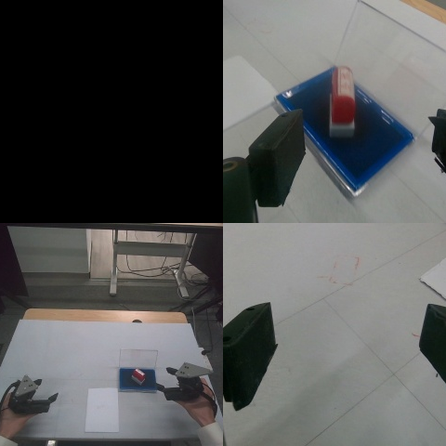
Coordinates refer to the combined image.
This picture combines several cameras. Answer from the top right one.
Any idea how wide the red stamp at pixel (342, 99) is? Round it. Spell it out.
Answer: Two centimetres
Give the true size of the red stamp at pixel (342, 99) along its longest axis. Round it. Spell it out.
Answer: Seven centimetres
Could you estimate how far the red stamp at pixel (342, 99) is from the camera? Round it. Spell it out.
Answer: Sixteen centimetres
